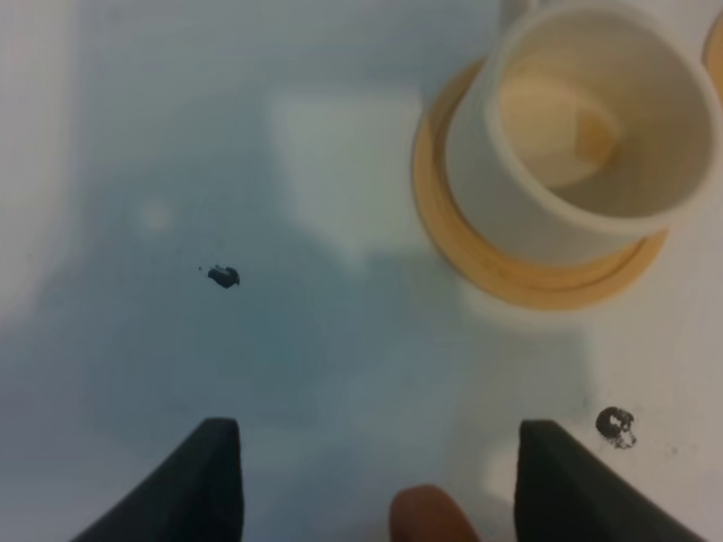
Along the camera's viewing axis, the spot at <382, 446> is 17.2cm out.
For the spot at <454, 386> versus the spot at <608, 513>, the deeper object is the spot at <454, 386>.
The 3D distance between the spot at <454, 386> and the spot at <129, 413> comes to 8.0cm.
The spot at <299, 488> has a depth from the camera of 16.7cm.
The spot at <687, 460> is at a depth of 18.3cm.
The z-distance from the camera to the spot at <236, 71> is 18.6cm.
